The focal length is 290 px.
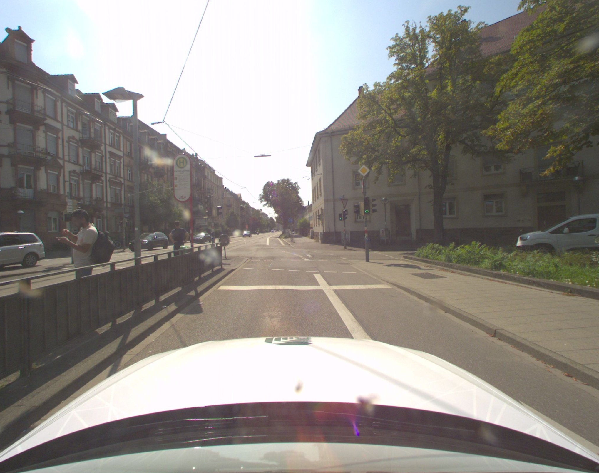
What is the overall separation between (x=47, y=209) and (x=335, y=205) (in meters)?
26.9

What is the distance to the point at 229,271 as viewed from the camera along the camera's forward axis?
10.3m

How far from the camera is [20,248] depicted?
511 inches

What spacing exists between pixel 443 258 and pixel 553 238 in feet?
15.8

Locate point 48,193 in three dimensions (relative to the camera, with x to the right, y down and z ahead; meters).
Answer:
(-23.54, -3.99, 25.32)

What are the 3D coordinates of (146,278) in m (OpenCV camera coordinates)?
(-2.86, 0.77, 5.19)

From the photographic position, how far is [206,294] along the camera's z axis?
6.80 meters

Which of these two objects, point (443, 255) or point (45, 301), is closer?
point (45, 301)

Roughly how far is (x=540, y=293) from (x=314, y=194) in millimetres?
30370

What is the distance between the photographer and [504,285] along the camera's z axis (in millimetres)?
6955

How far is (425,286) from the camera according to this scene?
7346 millimetres

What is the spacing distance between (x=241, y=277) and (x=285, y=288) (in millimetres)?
2304

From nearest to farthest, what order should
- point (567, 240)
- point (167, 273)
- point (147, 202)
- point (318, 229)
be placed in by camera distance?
point (167, 273)
point (567, 240)
point (318, 229)
point (147, 202)

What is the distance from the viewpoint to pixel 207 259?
9239mm

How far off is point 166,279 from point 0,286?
703cm

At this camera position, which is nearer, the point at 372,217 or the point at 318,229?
the point at 372,217

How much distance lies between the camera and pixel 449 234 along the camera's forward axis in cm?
2326

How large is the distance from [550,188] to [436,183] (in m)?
7.20

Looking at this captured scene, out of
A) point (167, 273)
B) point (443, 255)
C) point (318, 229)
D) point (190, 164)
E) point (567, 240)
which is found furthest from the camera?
point (318, 229)

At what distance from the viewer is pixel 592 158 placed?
1838cm

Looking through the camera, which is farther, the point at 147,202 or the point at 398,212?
the point at 147,202

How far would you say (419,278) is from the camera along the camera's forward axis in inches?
342

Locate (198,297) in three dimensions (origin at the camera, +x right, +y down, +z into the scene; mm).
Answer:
(-2327, 1380, 6447)
